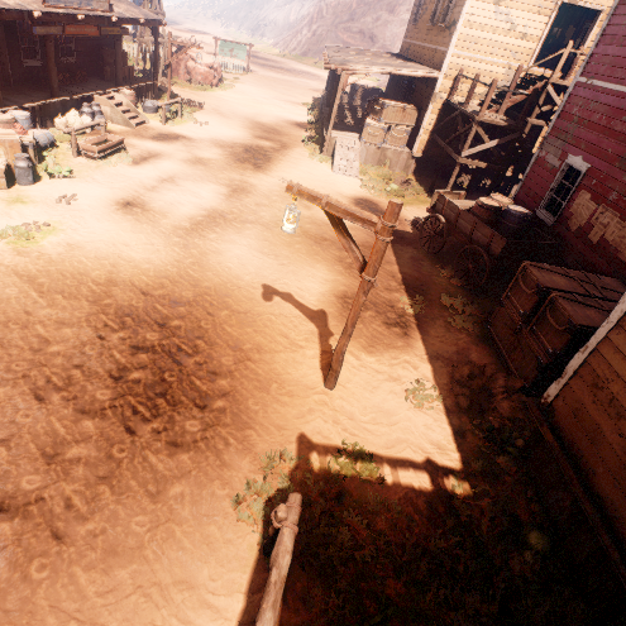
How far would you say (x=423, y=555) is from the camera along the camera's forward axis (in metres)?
5.26

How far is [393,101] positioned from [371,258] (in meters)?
14.5

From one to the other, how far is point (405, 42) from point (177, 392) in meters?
24.8

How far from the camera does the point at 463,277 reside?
1112 centimetres

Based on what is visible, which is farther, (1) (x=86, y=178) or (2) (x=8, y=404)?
(1) (x=86, y=178)

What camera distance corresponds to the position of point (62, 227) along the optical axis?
8917 millimetres

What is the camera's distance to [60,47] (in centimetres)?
1473

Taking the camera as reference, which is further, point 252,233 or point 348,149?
point 348,149

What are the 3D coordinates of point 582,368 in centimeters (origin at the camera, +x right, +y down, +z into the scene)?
(350, 69, 568)

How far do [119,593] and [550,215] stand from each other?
12.3 m

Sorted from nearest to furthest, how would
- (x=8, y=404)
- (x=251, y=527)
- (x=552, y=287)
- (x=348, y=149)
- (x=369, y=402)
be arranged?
(x=251, y=527) → (x=8, y=404) → (x=369, y=402) → (x=552, y=287) → (x=348, y=149)

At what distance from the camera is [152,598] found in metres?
4.21

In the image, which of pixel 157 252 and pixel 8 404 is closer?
pixel 8 404

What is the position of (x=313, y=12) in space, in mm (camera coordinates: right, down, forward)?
(-65, -45495, 57481)

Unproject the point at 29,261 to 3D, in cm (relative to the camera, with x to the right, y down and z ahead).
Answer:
(-576, -107, 772)

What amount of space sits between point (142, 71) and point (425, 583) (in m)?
27.3

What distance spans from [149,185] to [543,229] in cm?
1139

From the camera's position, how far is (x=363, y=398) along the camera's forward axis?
7000mm

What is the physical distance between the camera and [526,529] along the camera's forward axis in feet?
19.1

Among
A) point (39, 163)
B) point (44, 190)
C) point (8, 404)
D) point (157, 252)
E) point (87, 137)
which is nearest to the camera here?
point (8, 404)

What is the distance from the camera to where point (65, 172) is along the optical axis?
10.7 metres

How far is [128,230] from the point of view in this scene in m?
9.43

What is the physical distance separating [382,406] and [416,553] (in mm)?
2196
